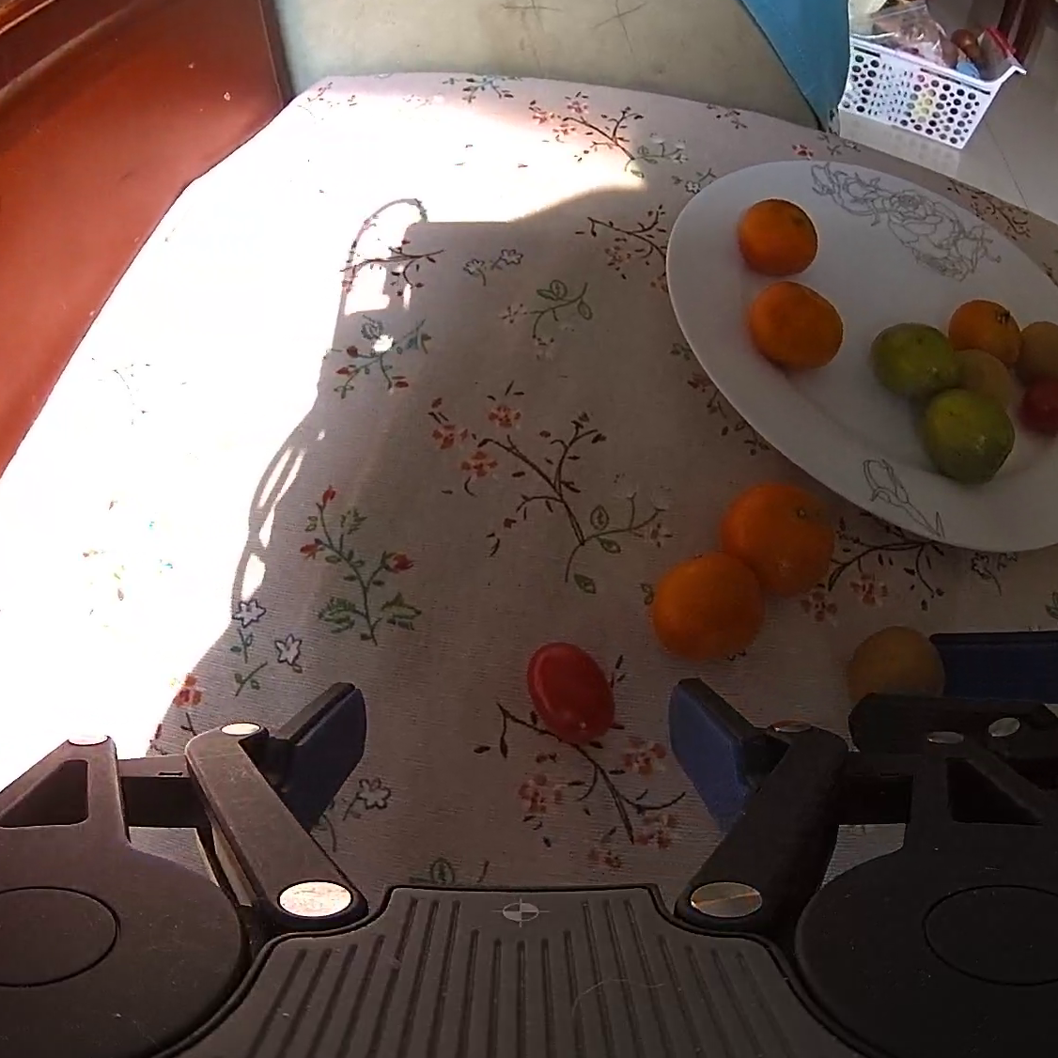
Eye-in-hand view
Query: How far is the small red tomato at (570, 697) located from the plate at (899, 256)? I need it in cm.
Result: 24.4cm
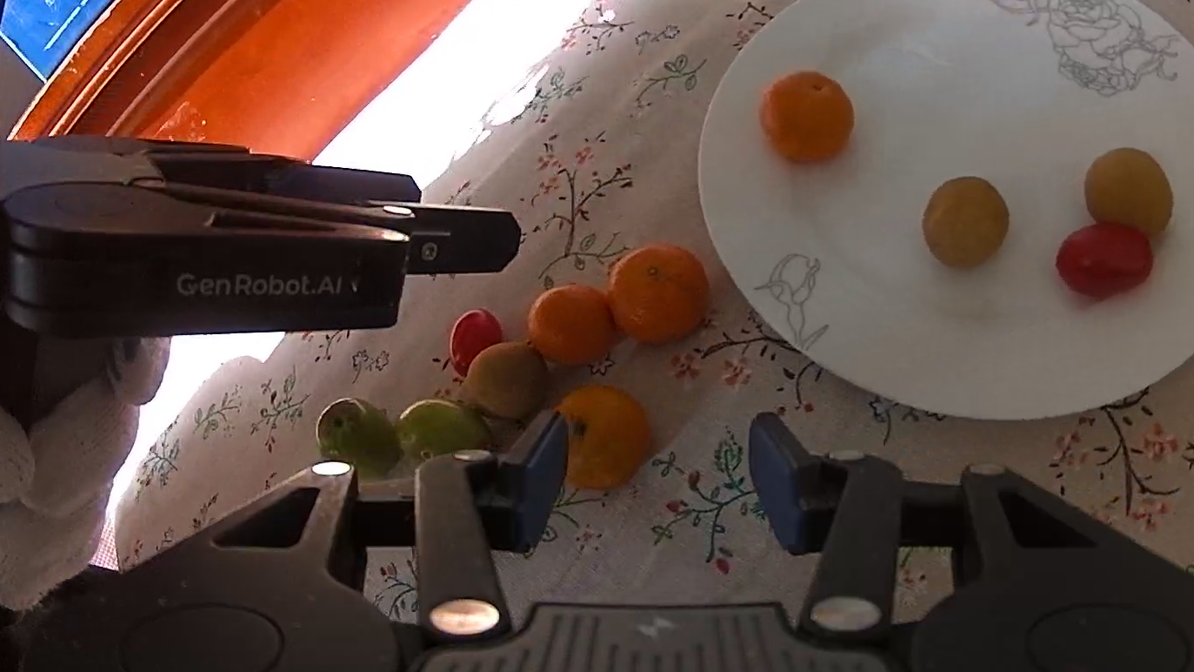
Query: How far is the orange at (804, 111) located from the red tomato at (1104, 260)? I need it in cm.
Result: 10.8cm
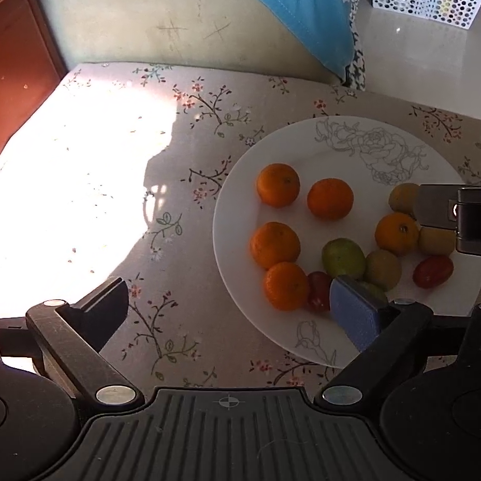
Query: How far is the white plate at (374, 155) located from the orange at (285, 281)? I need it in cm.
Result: 14.3cm
